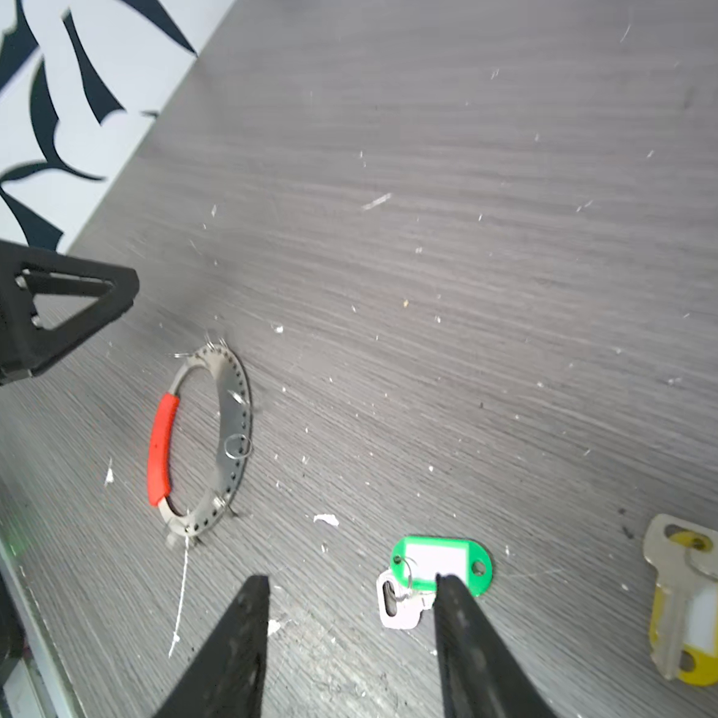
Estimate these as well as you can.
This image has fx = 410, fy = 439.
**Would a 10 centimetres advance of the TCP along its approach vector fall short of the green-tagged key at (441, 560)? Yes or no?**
no

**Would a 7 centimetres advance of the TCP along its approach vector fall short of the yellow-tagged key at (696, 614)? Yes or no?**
no

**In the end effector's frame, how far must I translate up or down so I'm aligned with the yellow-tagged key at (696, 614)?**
0.059 metres down

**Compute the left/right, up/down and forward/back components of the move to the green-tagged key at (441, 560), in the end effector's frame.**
0.044 metres to the right; 0.082 metres down; 0.074 metres forward

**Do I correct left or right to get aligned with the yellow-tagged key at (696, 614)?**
right

